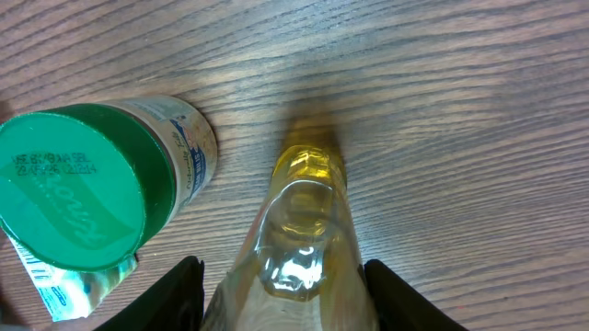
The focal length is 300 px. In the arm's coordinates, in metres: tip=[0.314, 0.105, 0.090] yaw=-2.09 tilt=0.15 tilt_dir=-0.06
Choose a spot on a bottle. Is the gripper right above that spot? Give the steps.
Bottle: pixel (293, 286)
Going straight down, the gripper lands at: (302, 174)
Offset right in the picture ≈ 0.002 m
Offset up in the picture ≈ 0.009 m (measured in the arm's xy plane; from this camera angle, the point appears below the landing spot)
Picture right, in the arm's axes = (cos(yaw), sin(yaw)) = (cos(-2.09), sin(-2.09)) = (-0.496, -0.868)
Picture up, in the arm's axes = (-sin(yaw), cos(yaw)) = (0.868, -0.496)
Move = offset right × picture right + offset up × picture up = 0.002 × (-0.496, -0.868) + 0.009 × (0.868, -0.496) = (0.007, -0.006) m
Goal = tip + move = (0.314, 0.105) + (0.007, -0.006) = (0.321, 0.099) m
Distance to move = √(0.007² + (-0.006)²) = 0.009 m
Lined up (within 0.02 m)? 0.009 < 0.02, so yes
